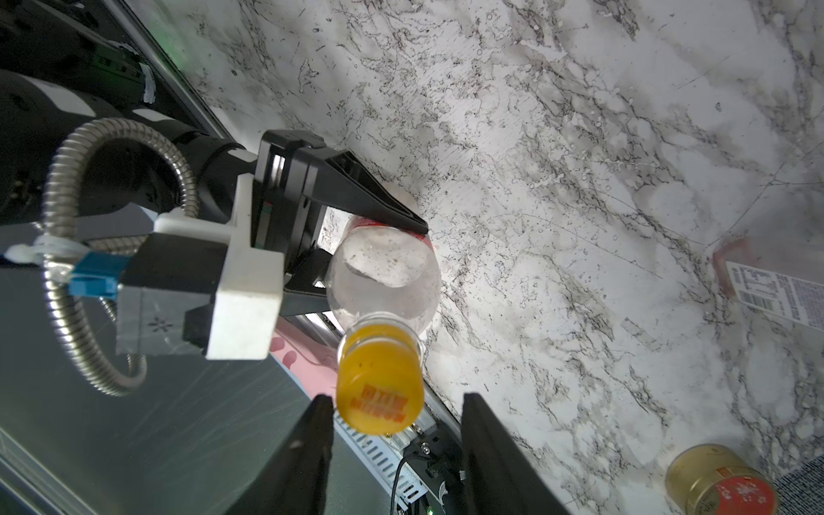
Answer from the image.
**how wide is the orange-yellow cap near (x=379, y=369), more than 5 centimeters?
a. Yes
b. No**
b.

